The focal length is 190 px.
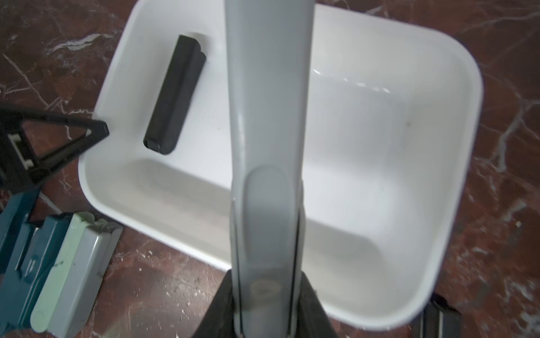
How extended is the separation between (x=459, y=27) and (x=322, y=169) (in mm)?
236

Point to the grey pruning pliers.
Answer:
(269, 117)

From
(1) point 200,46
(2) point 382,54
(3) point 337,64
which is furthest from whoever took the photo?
(1) point 200,46

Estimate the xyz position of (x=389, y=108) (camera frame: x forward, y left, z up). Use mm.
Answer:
(229, -153, 70)

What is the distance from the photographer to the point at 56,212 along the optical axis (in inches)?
11.31

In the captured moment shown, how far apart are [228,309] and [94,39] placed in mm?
427

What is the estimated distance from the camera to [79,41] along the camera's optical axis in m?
0.309

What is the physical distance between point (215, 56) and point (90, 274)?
31.3 centimetres

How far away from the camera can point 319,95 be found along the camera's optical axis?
243mm

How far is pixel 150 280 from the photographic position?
25.8 centimetres

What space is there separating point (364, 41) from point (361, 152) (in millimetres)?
109

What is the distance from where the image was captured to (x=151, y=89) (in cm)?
24.2

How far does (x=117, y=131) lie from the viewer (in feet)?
0.733

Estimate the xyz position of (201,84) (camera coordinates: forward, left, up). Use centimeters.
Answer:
(26.6, 8.7, 11.2)

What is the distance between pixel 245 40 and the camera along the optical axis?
0.150 ft

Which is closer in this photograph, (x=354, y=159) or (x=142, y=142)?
(x=354, y=159)

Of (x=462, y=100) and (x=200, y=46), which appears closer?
(x=462, y=100)

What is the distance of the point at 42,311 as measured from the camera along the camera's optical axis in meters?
0.246
